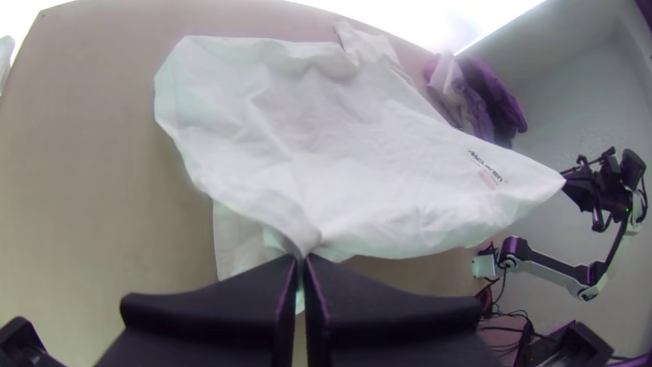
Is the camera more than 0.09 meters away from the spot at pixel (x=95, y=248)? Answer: yes
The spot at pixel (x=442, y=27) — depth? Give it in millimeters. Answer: It's about 830 millimeters away.
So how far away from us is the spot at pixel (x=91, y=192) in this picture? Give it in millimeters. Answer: Maybe 200 millimeters.
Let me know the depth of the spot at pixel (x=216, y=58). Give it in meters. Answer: Looks like 0.317 meters.
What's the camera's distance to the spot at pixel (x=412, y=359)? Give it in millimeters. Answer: Roughly 36 millimeters from the viewpoint.
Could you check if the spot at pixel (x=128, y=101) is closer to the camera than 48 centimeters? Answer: yes
